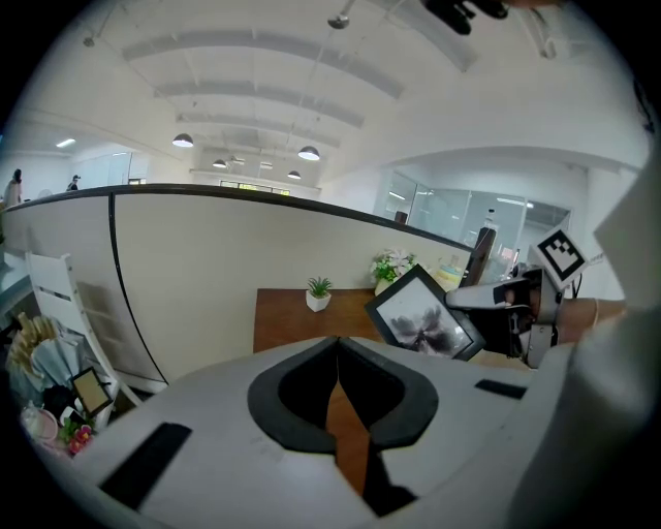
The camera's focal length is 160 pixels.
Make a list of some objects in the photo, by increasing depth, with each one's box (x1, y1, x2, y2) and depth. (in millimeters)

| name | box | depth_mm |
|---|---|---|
| small potted plant | [306, 278, 333, 312] | 401 |
| white flower bouquet | [370, 249, 418, 283] | 473 |

